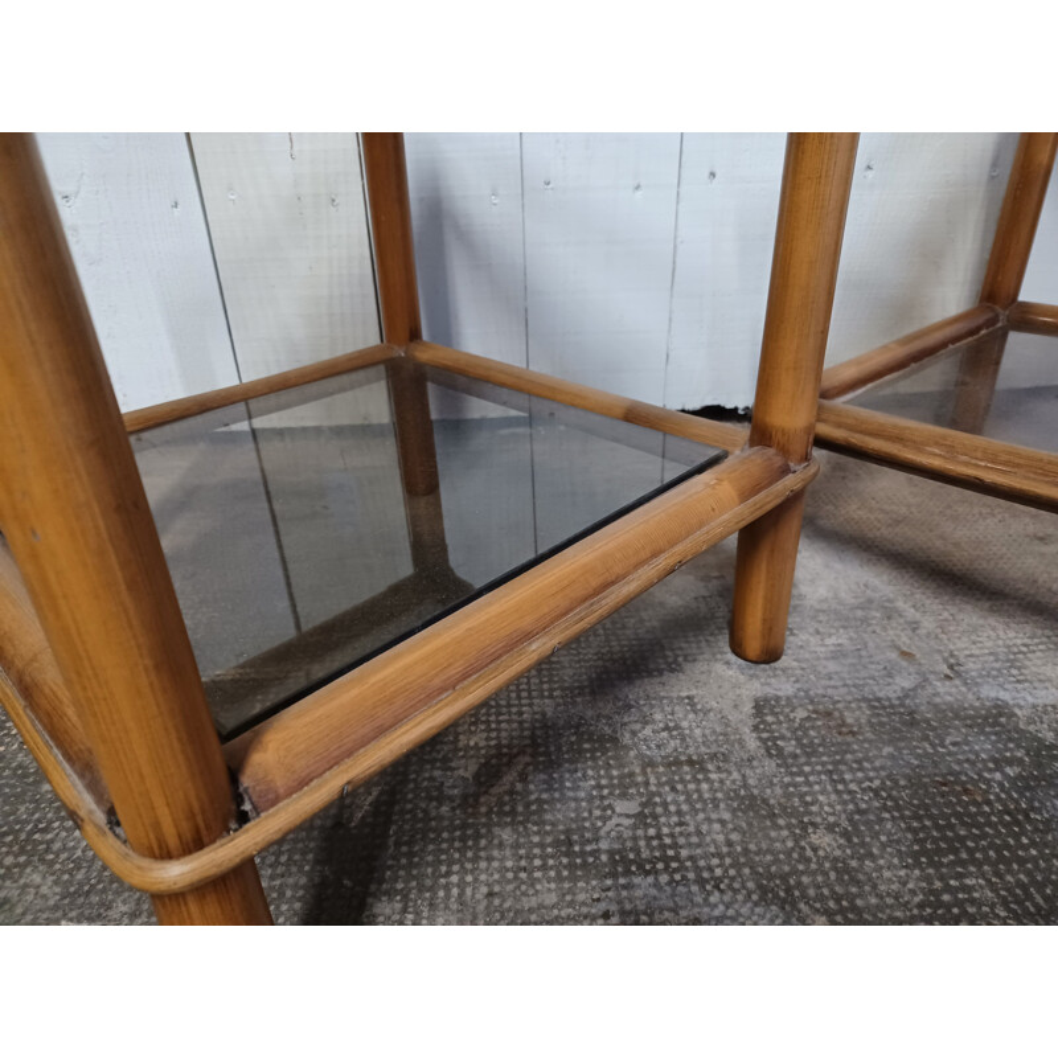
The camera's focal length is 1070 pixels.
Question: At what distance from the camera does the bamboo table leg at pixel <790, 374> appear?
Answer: 0.644 metres

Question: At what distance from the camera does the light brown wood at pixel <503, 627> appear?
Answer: 0.512 metres

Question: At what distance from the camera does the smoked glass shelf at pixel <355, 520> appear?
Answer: 0.654 metres

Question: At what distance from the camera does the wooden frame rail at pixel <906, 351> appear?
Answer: 0.854 metres

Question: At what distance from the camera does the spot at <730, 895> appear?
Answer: 0.575 metres

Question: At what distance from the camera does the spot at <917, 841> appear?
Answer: 0.601 metres

